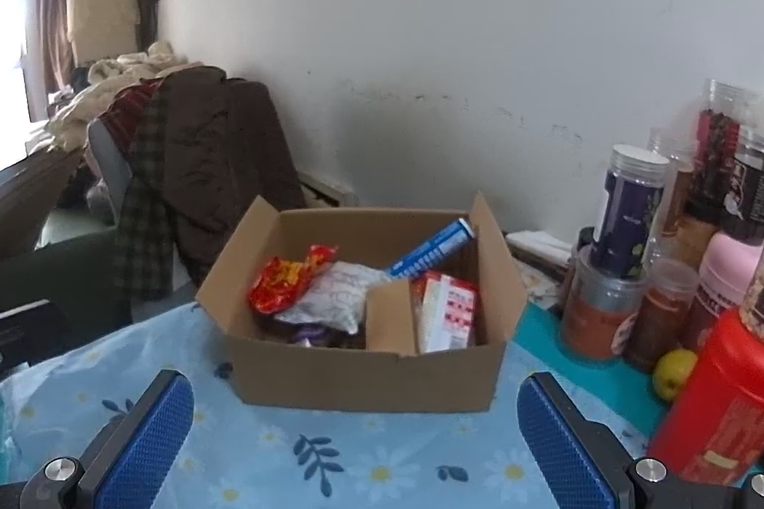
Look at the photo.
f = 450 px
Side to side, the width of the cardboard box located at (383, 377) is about 26.5 centimetres.
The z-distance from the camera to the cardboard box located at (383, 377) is 35.3 centimetres.
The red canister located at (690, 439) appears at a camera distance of 24.9 centimetres.
